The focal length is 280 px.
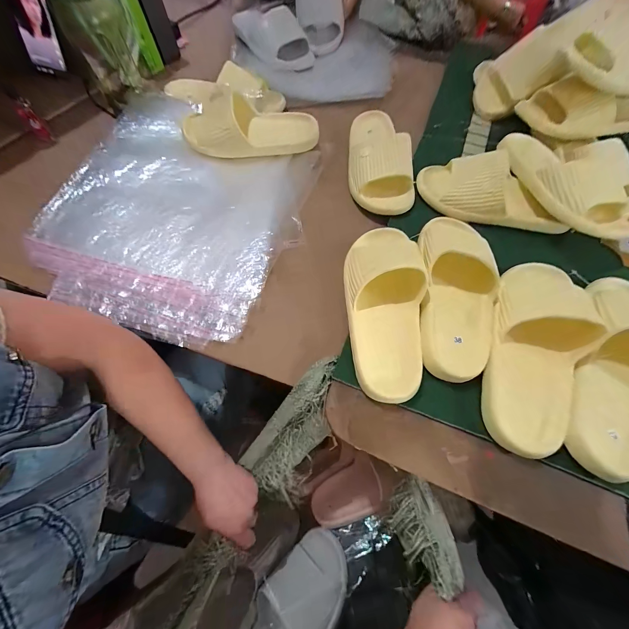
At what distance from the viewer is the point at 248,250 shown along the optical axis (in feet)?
1.400

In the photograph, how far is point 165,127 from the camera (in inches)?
21.40

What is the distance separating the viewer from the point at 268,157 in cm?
50.7

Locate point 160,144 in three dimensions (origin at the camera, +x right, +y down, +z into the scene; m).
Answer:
(-0.295, -0.323, 0.534)

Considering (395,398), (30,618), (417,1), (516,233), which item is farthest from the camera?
(417,1)

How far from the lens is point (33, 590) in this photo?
172 mm

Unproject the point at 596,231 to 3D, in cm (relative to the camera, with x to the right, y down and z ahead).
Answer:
(39.8, -11.8, 39.6)

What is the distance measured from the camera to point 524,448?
309mm

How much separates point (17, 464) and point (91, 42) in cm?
73.3

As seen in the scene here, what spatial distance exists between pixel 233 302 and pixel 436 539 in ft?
1.390

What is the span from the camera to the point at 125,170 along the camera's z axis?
0.496 meters

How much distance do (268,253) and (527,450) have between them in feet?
1.341

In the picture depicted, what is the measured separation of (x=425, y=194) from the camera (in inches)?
17.96

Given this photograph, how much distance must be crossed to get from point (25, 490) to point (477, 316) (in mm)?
465

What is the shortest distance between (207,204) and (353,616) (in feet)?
2.537

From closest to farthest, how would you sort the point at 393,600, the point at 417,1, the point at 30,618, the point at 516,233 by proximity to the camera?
the point at 30,618 < the point at 516,233 < the point at 393,600 < the point at 417,1

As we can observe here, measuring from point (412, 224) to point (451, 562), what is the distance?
0.494m

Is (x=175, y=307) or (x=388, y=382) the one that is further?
(x=175, y=307)

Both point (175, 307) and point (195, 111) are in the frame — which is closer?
point (175, 307)

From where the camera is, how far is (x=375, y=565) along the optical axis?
569mm

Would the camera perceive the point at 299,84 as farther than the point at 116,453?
Yes

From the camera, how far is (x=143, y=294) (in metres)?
0.409

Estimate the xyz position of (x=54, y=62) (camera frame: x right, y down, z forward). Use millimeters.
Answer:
(-564, -546, 607)
